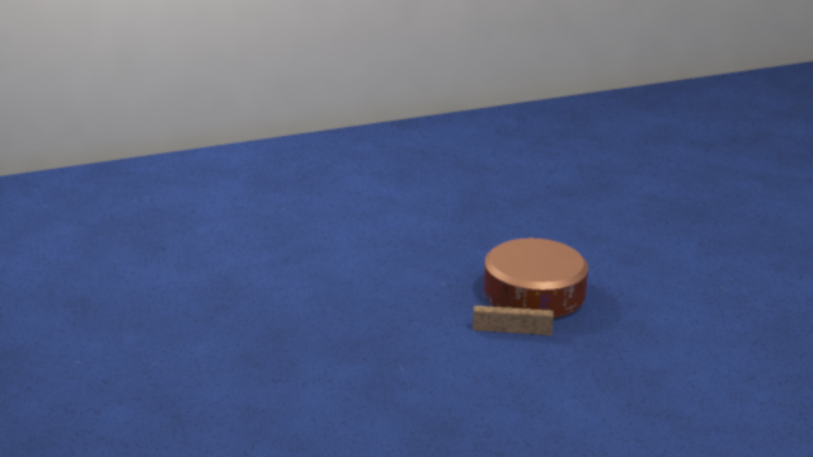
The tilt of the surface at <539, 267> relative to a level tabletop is 0°.
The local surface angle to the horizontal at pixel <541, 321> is 88°.
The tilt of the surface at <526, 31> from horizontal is 90°.
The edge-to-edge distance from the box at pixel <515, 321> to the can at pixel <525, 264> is 0.4 inches.
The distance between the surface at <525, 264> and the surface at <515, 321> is 2.2 inches.
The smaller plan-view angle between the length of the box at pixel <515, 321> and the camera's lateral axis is 7°.
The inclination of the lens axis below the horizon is 26°.
